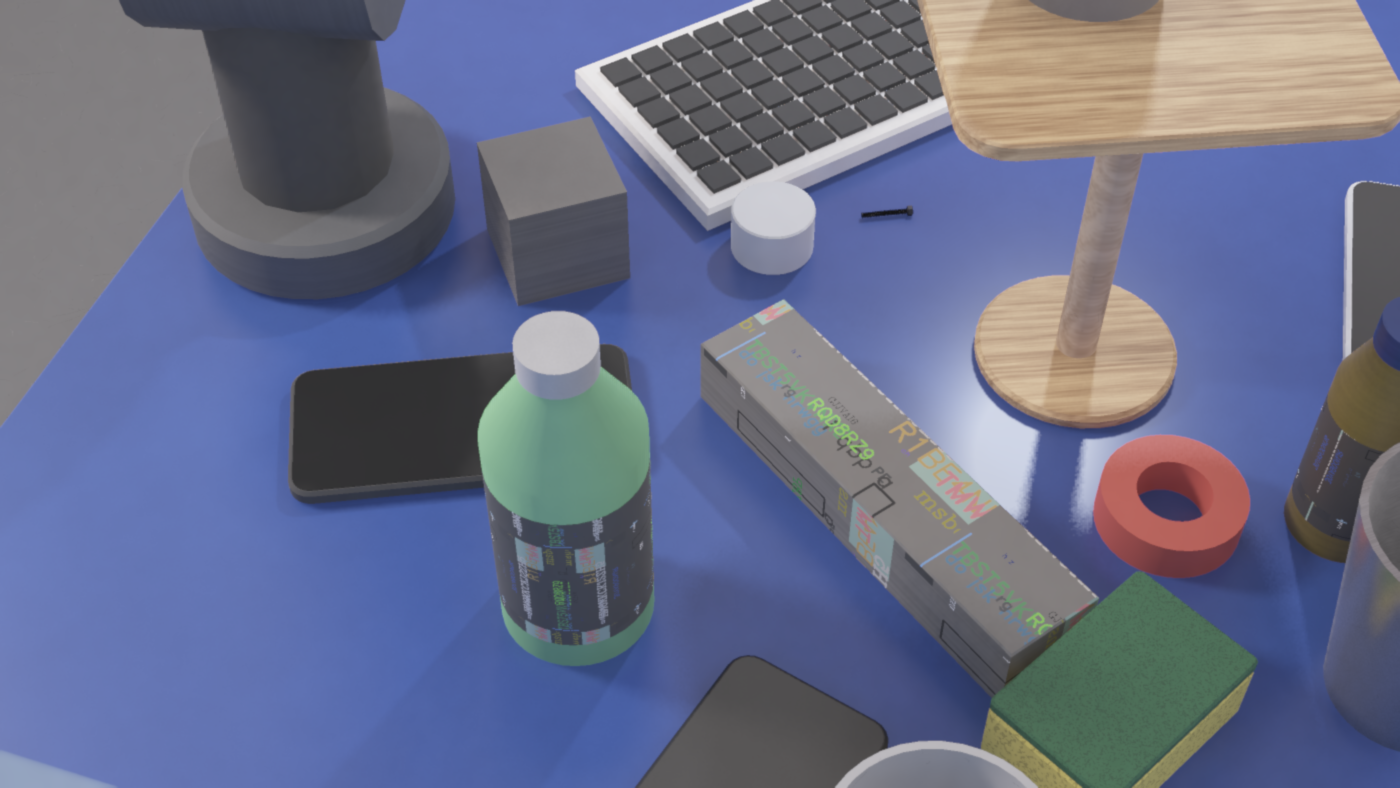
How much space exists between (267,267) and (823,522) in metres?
0.286

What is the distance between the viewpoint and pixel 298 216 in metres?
0.856

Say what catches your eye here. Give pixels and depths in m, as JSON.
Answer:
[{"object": "box", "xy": [892, 496], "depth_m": 0.746}]

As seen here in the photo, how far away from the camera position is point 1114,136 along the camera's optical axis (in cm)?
66.1

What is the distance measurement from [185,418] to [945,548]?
344mm

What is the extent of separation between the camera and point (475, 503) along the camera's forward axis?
0.790 meters

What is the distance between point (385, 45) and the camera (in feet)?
3.265

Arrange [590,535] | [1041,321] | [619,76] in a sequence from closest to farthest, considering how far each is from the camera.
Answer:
[590,535]
[1041,321]
[619,76]

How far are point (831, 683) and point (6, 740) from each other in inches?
12.69

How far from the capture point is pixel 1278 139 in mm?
667

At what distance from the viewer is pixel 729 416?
81.2 cm

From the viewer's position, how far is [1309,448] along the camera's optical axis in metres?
0.753

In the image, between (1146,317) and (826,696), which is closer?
(826,696)

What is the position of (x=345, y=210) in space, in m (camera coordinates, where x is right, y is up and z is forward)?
(-0.166, 0.086, 0.859)

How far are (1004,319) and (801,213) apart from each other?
108 millimetres

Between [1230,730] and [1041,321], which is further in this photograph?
[1041,321]

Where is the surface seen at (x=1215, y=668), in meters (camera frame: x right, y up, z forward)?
(0.194, -0.103, 0.692)

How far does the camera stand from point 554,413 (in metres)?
0.643
